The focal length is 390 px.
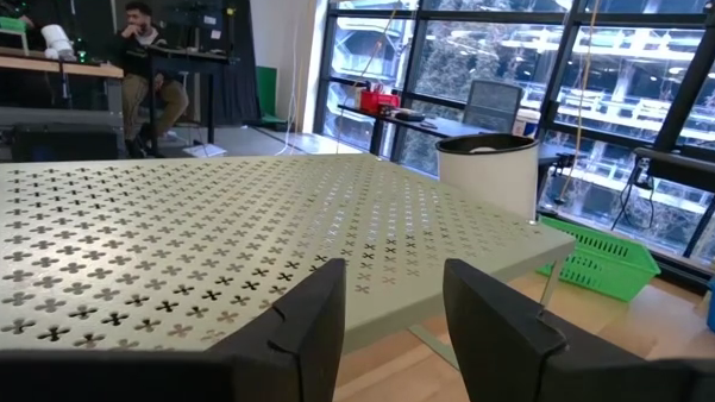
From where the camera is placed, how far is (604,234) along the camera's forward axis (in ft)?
1.939

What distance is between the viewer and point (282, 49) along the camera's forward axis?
509.3 centimetres

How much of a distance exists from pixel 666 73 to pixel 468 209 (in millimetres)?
3194

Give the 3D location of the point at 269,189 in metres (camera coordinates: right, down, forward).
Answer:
(-0.062, -0.008, 0.271)

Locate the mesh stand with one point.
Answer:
(211, 230)

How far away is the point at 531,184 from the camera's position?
1.328 feet

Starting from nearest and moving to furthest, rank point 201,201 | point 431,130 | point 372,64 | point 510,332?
point 510,332, point 201,201, point 431,130, point 372,64

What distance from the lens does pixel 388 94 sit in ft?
8.957

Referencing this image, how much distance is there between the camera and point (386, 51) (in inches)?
166.03

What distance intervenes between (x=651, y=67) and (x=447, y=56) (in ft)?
5.407

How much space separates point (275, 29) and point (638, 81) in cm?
402.5

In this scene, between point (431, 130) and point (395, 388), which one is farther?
point (431, 130)

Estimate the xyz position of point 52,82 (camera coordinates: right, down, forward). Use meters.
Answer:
(-1.890, -0.734, 2.383)

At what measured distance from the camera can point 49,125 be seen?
7.285 feet

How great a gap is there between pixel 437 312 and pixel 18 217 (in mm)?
199

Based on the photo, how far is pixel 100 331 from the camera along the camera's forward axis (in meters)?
0.123

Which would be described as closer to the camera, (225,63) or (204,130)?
(225,63)

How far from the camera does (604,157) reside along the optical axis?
9.549 ft
